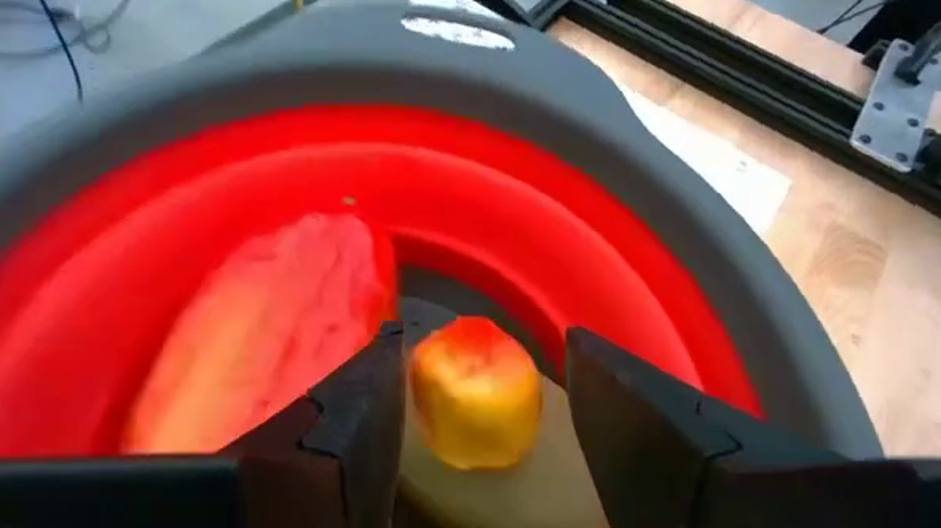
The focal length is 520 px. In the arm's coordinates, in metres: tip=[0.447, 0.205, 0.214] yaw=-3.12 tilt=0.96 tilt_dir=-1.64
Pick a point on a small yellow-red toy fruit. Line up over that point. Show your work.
Small yellow-red toy fruit: at (474, 393)
Going straight down, the gripper lands at: (473, 366)
Offset right in the image ≈ 0.000 m
Offset up in the image ≈ -0.007 m
Image right, in the arm's axes = (cos(yaw), sin(yaw)) = (cos(-3.12), sin(-3.12)) = (-1.000, -0.022)
Image up, in the arm's axes = (-sin(yaw), cos(yaw)) = (0.022, -1.000)
Move = offset right × image right + offset up × image up = 0.000 × (-1.000, -0.022) + (-0.007) × (0.022, -1.000) = (0.000, 0.007) m
Target = tip + move = (0.447, 0.205) + (0.000, 0.007) = (0.447, 0.212) m
Length of the move = √(0.000² + 0.007²) = 0.007 m
Already lined up (within 0.02 m)? 0.007 < 0.02, so yes
